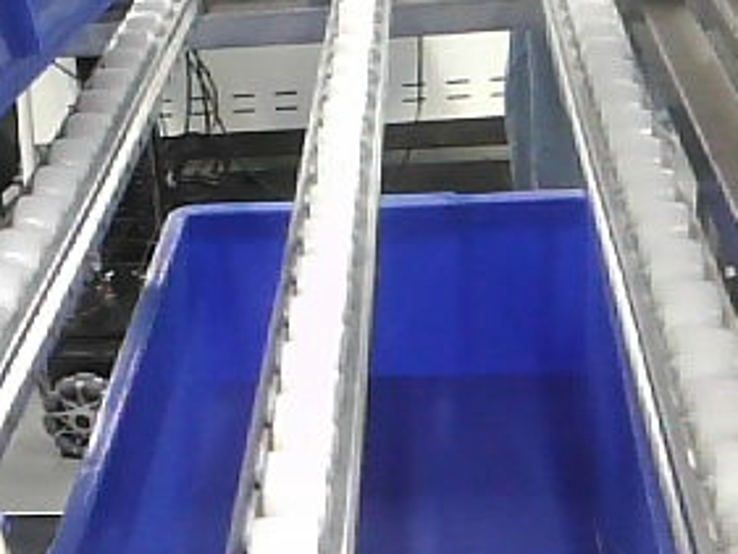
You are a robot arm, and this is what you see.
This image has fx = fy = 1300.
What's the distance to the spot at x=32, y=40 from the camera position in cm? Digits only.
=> 69.8
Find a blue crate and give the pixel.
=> x=460, y=400
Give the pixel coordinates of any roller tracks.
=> x=671, y=266
